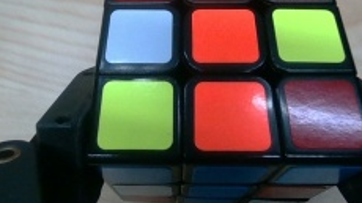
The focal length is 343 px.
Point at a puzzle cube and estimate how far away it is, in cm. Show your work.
Position in the image: (224, 54)
Endpoints: (97, 79), (356, 79)
Size in pixels = 356 - 97 = 259 px
Actual size ≈ 5.9 cm
Distance from the camera = focal length · actual size / size in pixels = 343 · 5.9 / 259 = 7.8 cm
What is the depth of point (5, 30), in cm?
17.4
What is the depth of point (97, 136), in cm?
7.2
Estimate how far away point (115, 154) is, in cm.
7.0
